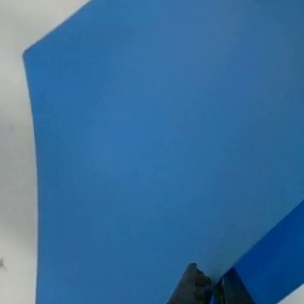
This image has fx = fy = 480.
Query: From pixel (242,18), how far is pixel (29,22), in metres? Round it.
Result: 0.26 metres
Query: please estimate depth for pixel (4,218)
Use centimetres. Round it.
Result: 38 centimetres
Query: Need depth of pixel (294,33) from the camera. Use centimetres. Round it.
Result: 19 centimetres
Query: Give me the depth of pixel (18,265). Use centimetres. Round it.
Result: 36 centimetres
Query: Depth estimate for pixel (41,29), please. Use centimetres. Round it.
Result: 42 centimetres
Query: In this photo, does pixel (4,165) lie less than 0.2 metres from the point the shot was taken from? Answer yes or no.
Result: No
